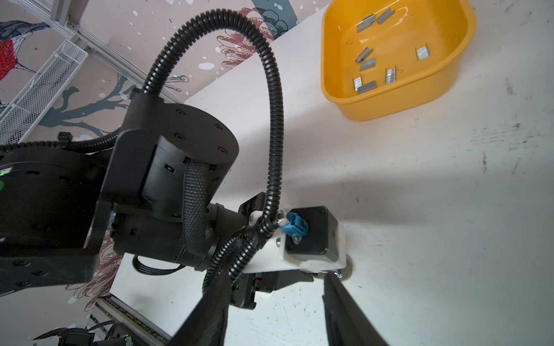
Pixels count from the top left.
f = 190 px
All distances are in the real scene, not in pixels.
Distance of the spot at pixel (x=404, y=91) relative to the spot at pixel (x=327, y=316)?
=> 9.3 inches
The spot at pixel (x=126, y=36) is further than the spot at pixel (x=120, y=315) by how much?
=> 7.0 inches
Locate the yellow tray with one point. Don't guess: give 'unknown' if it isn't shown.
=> (x=398, y=99)
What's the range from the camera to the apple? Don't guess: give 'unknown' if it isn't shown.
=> unknown
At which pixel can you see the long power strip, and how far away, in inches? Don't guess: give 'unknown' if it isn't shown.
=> unknown
